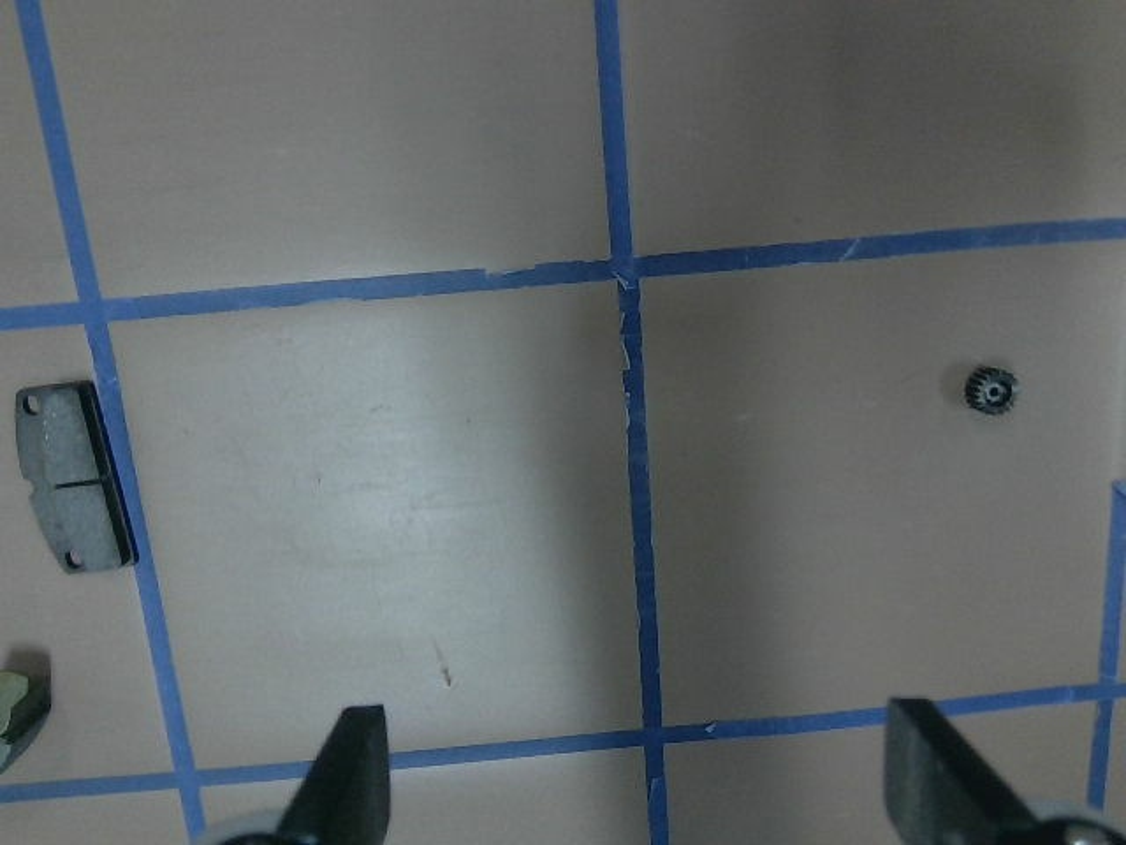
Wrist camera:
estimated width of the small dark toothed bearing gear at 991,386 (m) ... 0.023
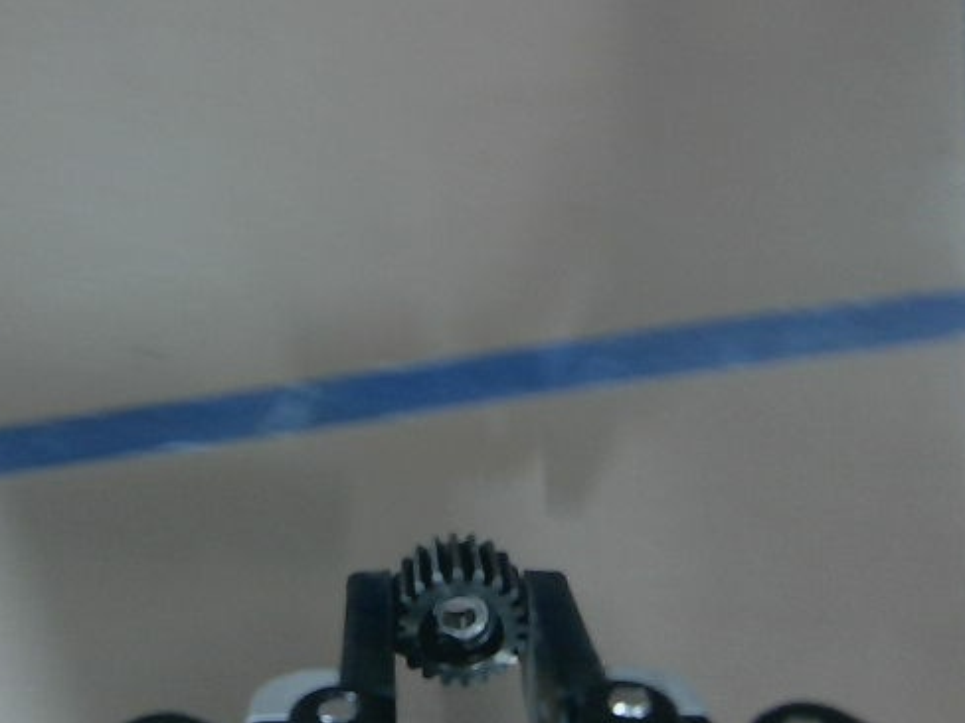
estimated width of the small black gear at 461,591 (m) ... 0.020
